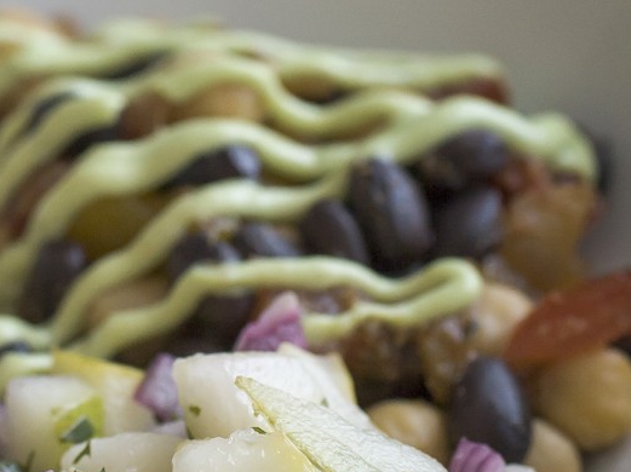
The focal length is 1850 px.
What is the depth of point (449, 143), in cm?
20.6
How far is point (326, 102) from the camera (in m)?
0.225
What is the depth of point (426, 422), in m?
0.188
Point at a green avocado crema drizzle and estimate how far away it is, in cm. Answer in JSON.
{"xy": [118, 170], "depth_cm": 20.9}
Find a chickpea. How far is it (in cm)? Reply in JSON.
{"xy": [590, 397], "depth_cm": 19.1}
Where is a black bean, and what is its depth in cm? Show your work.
Pixel: (391, 214)
Opposite edges: (370, 159), (411, 266)
Span in pixels = sqrt((411 - 370)^2 + (266 - 159)^2) = 115 px
Actual span: about 1.3 cm
Depth = focal length * actual span / span in pixels = 1850 * 1.3 / 115 = 20.9 cm
